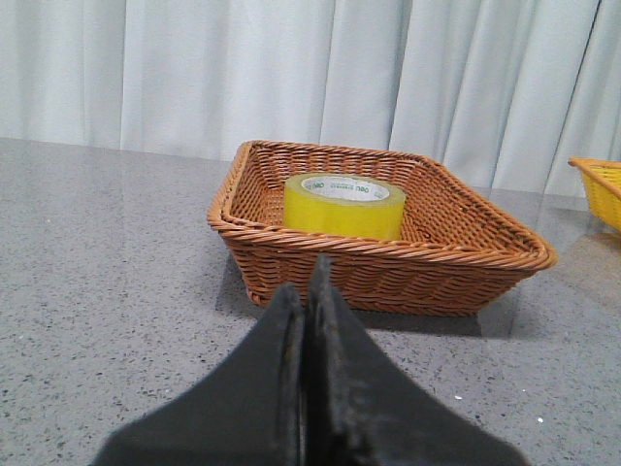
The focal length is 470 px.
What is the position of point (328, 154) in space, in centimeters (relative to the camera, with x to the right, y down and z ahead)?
(2.2, -7.3, 61.3)

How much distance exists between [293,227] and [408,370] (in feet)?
0.554

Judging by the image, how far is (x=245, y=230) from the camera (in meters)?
0.295

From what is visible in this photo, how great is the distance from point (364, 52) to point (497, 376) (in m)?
0.563

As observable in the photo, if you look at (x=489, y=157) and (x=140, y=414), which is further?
(x=489, y=157)

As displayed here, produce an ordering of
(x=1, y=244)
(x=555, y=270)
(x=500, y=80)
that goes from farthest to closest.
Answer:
(x=500, y=80) > (x=555, y=270) > (x=1, y=244)

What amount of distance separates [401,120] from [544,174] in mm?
272

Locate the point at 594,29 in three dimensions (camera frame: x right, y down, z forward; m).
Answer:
(0.441, -0.284, 0.747)

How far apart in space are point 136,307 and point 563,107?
738mm

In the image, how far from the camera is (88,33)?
0.708 m

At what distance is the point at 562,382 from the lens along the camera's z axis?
0.297 meters

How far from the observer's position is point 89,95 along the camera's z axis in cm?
74.0

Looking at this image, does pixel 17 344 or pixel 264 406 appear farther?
pixel 17 344

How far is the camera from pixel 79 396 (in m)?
0.239

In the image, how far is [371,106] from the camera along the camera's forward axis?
2.514 feet

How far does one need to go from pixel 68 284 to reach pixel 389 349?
229 millimetres

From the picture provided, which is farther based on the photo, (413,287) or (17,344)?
(413,287)

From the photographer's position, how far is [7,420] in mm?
218

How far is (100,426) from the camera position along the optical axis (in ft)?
0.729

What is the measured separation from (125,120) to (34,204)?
29.7 centimetres

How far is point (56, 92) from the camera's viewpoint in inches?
29.14

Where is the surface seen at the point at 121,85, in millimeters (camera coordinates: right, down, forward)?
(-292, -193, 737)

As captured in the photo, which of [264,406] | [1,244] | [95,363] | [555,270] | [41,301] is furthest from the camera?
[555,270]
